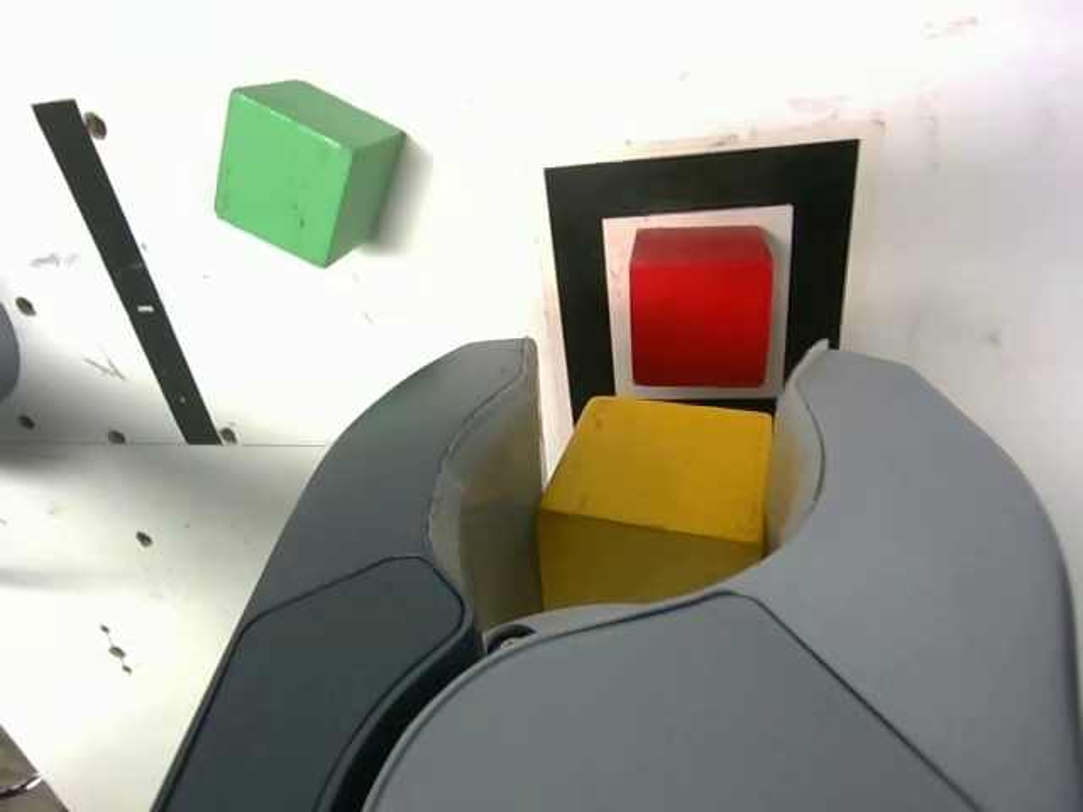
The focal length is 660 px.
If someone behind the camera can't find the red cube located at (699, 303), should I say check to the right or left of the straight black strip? right
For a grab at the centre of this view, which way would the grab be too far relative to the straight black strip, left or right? right
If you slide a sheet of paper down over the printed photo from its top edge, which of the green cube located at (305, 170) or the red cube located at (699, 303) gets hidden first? the green cube
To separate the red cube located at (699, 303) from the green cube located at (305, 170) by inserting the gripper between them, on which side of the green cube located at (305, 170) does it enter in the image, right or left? right
